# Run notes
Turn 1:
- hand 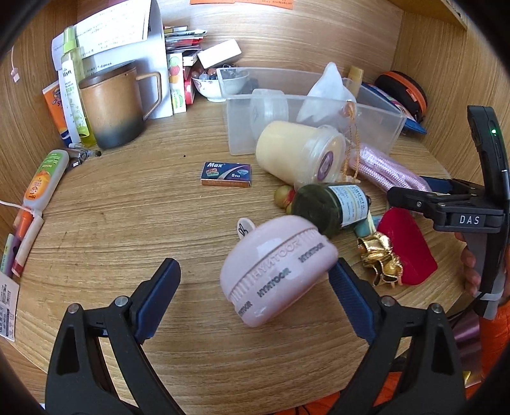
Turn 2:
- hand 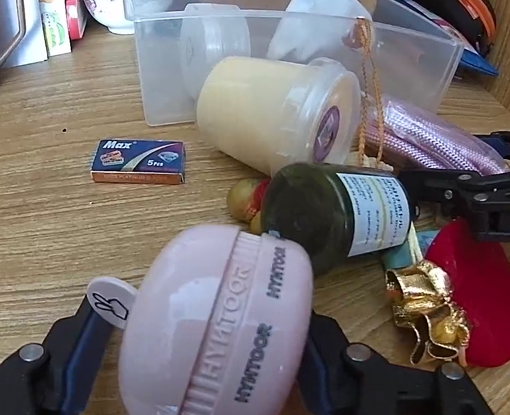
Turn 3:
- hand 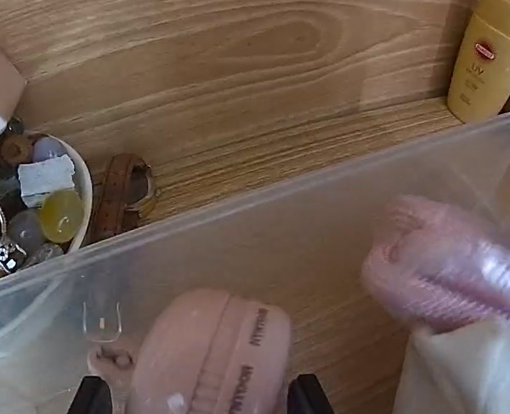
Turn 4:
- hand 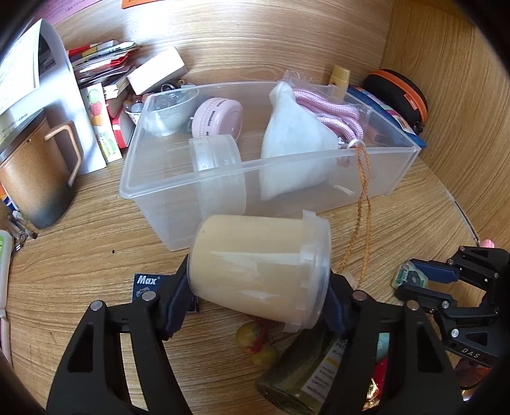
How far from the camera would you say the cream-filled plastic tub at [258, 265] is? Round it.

0.08 m

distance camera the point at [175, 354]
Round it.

0.09 m

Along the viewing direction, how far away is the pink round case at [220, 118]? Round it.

0.17 m

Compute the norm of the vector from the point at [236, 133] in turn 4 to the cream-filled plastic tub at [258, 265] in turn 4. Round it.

0.16 m

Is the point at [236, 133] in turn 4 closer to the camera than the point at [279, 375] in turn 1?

no

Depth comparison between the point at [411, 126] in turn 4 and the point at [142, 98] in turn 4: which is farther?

the point at [411, 126] in turn 4

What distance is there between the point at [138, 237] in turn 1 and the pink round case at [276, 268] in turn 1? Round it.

0.12 m

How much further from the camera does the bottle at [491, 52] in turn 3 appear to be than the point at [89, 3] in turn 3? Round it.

0.08 m

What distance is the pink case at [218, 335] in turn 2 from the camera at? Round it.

0.07 m

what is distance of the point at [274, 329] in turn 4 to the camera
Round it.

0.11 m

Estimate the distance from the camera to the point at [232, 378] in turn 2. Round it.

0.06 m

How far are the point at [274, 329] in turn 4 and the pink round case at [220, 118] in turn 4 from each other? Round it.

0.18 m

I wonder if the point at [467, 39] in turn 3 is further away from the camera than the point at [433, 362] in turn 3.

yes

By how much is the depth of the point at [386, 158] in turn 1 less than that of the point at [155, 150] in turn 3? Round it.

0.06 m

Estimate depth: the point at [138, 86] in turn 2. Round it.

0.23 m

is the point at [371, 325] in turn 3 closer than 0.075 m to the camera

no

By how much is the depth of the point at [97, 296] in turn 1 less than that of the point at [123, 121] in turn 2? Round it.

0.10 m

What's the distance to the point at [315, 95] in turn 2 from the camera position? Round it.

0.13 m

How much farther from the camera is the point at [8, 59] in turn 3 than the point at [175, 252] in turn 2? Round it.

0.08 m

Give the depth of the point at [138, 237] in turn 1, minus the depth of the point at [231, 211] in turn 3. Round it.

0.02 m

